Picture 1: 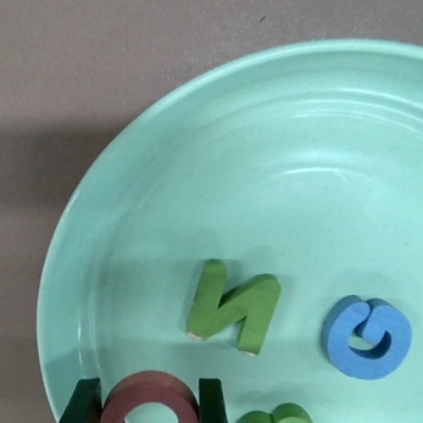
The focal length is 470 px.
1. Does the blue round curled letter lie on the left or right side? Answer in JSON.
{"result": "right"}
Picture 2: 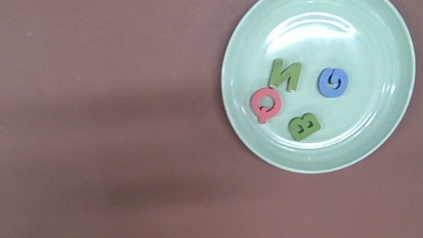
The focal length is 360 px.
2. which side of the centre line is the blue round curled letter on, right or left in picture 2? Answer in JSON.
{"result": "right"}
